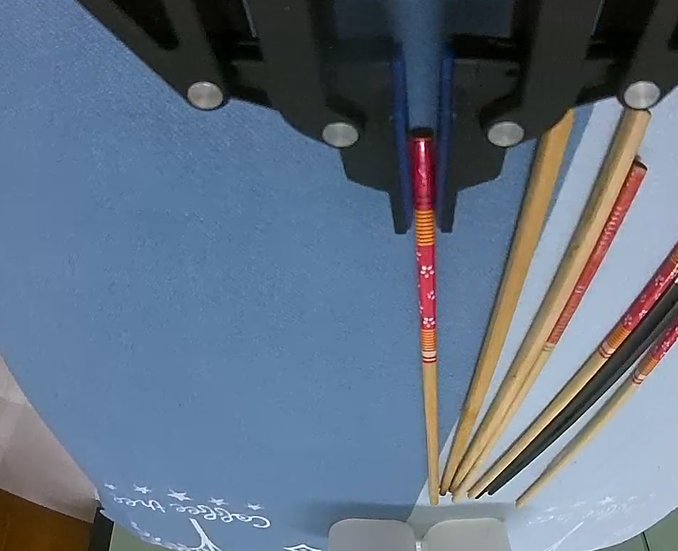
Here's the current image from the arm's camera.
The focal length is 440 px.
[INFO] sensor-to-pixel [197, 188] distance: 0.129 meters.
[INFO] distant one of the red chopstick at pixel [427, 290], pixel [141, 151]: The red chopstick at pixel [427, 290].
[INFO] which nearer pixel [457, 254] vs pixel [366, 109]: Pixel [366, 109].
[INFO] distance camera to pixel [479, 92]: 0.071 meters.
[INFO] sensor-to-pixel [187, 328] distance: 0.166 meters.
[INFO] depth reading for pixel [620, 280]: 0.140 meters.
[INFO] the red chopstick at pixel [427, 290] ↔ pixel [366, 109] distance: 0.079 meters.
